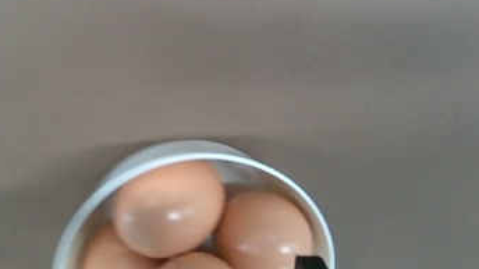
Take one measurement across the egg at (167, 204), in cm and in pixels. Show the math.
Physical span: about 3.5 cm
Edges: (156, 169), (183, 251)
Span in pixels = sqrt((183 - 156)^2 + (251 - 169)^2) = 86 px
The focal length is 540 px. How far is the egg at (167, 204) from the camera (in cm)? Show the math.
Depth = focal length * physical span / span in pixels = 540 * 3.5 / 86 = 22.0 cm
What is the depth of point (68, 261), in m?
0.234
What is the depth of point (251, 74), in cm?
24.9
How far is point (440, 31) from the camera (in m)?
0.254
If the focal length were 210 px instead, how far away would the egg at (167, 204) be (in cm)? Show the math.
Depth = focal length * physical span / span in pixels = 210 * 3.5 / 86 = 8.5 cm
